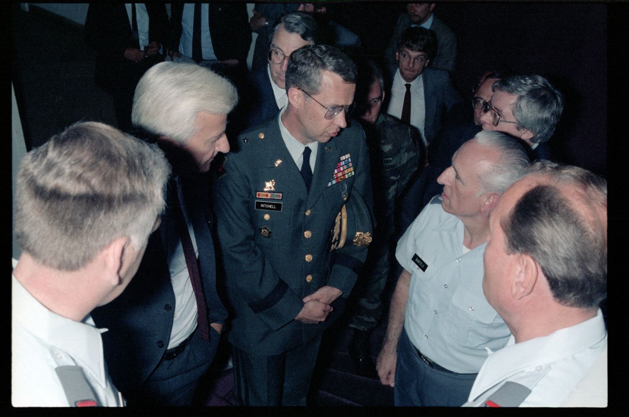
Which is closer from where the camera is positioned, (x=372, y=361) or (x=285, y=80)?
(x=285, y=80)

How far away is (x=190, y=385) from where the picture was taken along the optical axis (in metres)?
1.69

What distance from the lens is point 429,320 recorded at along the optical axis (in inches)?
63.0

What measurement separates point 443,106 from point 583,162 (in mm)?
946

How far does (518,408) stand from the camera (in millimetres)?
1090

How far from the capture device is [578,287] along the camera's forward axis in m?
1.08

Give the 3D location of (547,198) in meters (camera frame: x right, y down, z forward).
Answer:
(0.59, -0.02, 1.10)

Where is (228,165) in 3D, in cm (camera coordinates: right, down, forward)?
(-34, -17, 172)

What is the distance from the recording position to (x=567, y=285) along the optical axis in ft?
3.56

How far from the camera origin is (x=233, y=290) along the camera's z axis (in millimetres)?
1866

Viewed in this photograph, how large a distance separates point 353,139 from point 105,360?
128 centimetres

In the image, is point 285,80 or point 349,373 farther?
point 349,373

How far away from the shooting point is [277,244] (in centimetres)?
180

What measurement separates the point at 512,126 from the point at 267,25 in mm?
1752

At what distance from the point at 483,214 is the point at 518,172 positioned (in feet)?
0.60

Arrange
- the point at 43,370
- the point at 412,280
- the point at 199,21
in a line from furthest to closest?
the point at 199,21, the point at 412,280, the point at 43,370

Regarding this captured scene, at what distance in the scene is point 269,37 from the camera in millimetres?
2564

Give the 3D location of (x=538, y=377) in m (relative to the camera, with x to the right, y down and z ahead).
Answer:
(0.56, 0.43, 1.10)

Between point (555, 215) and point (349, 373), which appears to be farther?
point (349, 373)

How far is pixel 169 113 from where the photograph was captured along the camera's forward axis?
1482mm

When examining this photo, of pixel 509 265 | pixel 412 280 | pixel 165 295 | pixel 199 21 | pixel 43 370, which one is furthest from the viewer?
pixel 199 21

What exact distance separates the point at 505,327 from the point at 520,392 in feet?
1.40

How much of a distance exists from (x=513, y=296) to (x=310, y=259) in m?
0.89
